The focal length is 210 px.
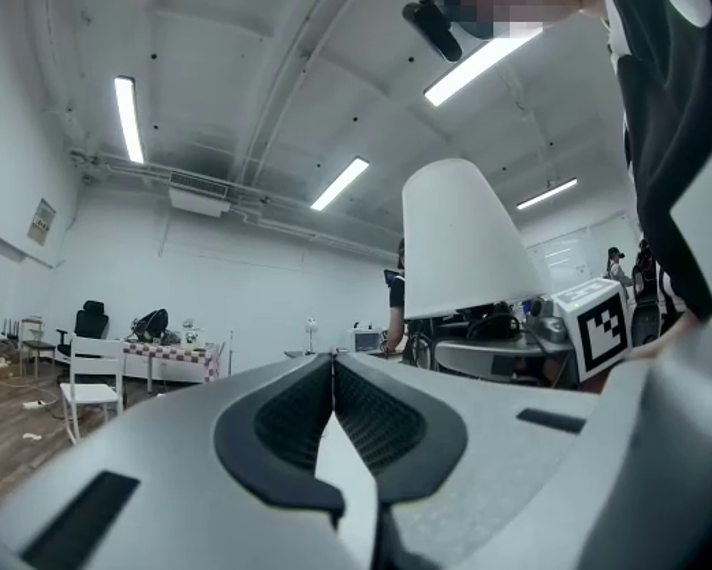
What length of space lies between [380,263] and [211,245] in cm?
357.3

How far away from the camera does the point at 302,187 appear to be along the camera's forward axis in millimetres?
3313

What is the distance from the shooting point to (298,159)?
2632mm

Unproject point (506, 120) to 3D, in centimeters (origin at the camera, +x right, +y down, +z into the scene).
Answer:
(220.1, -220.3, 203.9)

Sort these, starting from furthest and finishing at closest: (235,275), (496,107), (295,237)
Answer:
(295,237) > (235,275) > (496,107)

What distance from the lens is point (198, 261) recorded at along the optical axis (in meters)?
2.66

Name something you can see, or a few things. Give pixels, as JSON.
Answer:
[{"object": "lamp shade", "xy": [465, 246]}]

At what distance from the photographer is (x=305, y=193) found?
3.48 meters

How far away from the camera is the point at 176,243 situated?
245.9 cm

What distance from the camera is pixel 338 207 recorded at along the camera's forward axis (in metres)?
4.05

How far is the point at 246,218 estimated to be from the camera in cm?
281.0

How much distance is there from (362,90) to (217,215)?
8.931 feet

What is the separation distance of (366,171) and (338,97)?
1.38m

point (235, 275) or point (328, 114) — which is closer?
point (328, 114)

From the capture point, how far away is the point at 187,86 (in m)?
1.11

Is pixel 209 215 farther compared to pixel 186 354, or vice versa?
pixel 209 215

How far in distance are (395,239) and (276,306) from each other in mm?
3316

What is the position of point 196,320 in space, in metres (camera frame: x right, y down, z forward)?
(-2.351, 0.598, 2.566)
